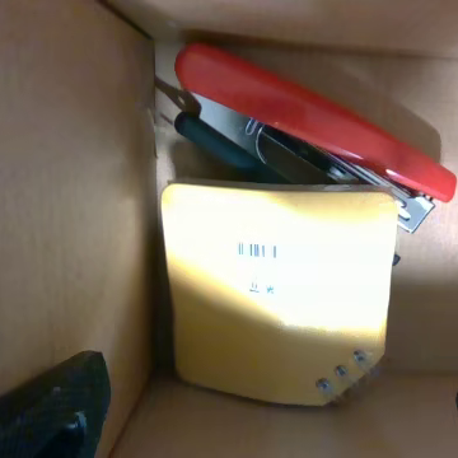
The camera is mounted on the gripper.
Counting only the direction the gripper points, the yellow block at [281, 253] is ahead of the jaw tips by 2.0 in.
